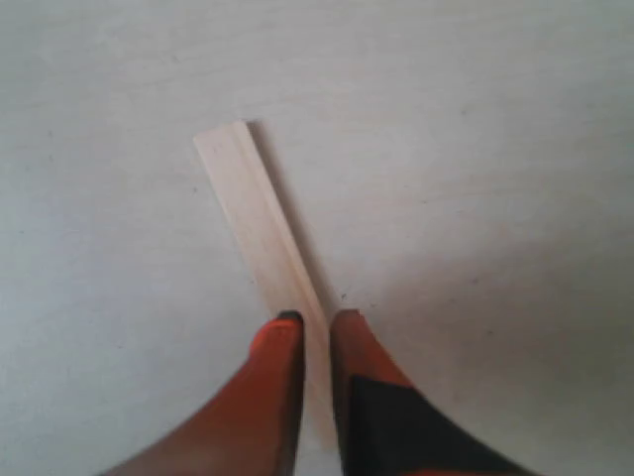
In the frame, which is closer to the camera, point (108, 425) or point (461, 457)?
point (461, 457)

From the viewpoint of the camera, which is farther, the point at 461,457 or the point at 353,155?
the point at 353,155

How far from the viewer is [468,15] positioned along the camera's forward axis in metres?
0.178

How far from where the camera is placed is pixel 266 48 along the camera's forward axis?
167 millimetres

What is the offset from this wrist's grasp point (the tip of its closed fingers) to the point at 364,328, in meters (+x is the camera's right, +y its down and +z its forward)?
(0.009, -0.008, -0.015)

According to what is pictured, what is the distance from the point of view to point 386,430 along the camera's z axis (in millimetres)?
69

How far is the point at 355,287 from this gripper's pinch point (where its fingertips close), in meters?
0.047

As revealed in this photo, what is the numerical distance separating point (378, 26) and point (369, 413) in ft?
0.456

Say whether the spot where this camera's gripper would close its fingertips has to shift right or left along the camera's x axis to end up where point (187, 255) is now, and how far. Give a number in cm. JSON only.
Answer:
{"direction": "left", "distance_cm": 4.3}

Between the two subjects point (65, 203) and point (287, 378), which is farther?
point (65, 203)

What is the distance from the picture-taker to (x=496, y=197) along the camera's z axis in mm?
173

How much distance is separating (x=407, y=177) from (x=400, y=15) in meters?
0.058

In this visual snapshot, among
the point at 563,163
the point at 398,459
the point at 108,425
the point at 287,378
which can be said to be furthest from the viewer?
the point at 563,163

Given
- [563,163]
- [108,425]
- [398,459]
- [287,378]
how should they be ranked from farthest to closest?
[563,163] > [108,425] > [287,378] > [398,459]

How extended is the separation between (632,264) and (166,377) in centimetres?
16.6

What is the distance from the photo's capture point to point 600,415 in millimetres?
172

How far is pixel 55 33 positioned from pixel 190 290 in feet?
0.305

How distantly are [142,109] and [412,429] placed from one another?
0.131 m

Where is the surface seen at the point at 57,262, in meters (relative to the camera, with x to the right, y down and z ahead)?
(-0.080, 0.014, 0.153)

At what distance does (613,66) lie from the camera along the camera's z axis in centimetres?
18.2

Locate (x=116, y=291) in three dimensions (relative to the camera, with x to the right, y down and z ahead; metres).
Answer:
(-0.062, 0.024, 0.154)

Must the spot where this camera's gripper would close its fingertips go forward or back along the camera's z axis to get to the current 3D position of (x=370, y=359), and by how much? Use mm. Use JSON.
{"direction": "back", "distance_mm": 28}

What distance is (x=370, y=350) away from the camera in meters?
0.095

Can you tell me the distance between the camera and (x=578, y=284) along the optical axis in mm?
175

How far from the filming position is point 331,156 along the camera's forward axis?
0.167m

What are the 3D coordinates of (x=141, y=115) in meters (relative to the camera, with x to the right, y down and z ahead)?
(-0.057, -0.033, 0.160)

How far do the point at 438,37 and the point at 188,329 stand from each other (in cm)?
13.3
